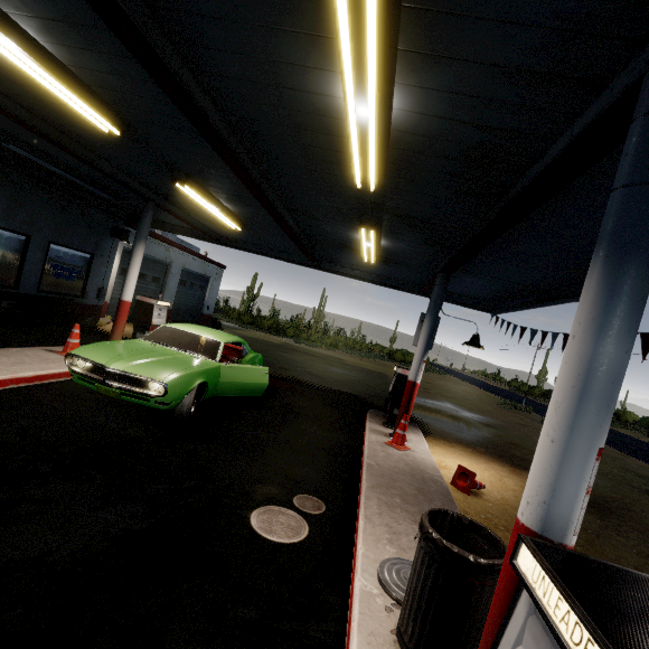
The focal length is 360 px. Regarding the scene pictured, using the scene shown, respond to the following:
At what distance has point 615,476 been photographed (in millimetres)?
10465

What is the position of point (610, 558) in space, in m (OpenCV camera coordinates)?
(4.21, 3.46, 5.13)

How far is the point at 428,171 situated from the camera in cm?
411

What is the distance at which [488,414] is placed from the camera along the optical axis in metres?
17.5

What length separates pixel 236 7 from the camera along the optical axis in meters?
2.56

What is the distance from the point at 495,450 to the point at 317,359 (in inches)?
575

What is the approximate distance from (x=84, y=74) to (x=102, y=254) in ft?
33.3

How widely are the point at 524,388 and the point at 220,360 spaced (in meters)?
54.9

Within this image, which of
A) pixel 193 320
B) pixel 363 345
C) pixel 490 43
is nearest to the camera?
pixel 490 43

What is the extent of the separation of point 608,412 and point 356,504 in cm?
392

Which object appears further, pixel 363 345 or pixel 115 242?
pixel 363 345

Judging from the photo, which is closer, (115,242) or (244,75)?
(244,75)

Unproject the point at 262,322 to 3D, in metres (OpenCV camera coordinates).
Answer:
(-7.40, -0.10, 42.94)

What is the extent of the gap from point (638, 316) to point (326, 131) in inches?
129

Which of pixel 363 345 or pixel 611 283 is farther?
pixel 363 345

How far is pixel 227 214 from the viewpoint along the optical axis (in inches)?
337

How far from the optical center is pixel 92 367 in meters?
5.75

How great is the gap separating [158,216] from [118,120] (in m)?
7.85

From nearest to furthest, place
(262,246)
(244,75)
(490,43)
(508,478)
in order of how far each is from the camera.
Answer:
(490,43) → (244,75) → (508,478) → (262,246)

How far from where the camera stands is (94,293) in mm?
12899

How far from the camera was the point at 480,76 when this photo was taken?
256 centimetres

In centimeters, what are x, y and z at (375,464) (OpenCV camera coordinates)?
(88, 243, 610)

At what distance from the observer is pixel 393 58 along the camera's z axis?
8.60 ft
